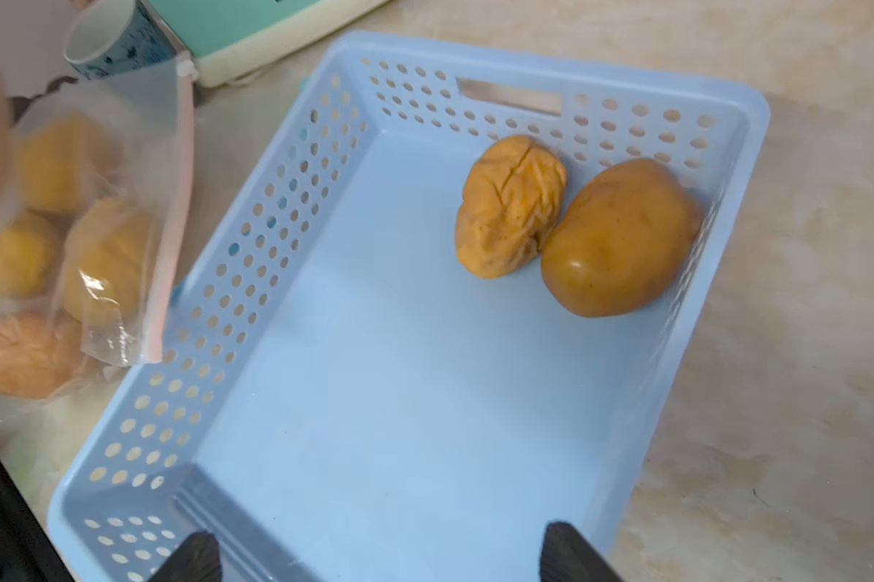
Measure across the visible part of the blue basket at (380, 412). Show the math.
Physical span ≈ 25.4 cm
Edges: (178, 294), (639, 469)
Span in pixels = √((639 - 178)² + (469 - 294)²) = 493 px
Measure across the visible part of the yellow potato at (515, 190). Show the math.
Physical span ≈ 8.2 cm
Edges: (481, 277), (535, 142)
Span in pixels = √((535 - 481)² + (277 - 142)²) = 145 px
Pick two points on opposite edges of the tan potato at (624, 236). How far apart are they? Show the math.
Physical span ≈ 8.4 cm
Edges: (575, 313), (668, 171)
Span in pixels = √((668 - 575)² + (313 - 171)²) = 170 px
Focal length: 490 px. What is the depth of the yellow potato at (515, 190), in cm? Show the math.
Distance from the camera = focal length × physical span / span in pixels = 490 × 8.2 / 145 = 27.7 cm
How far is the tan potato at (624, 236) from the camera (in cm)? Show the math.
Distance from the camera = focal length × physical span / span in pixels = 490 × 8.4 / 170 = 24.2 cm
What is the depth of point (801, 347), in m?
0.24
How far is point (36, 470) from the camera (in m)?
0.40
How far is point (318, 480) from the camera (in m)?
0.31
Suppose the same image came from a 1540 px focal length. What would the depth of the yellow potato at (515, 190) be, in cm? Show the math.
Distance from the camera = focal length × physical span / span in pixels = 1540 × 8.2 / 145 = 87.1 cm
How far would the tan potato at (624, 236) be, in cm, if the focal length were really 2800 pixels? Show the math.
Distance from the camera = focal length × physical span / span in pixels = 2800 × 8.4 / 170 = 138.4 cm
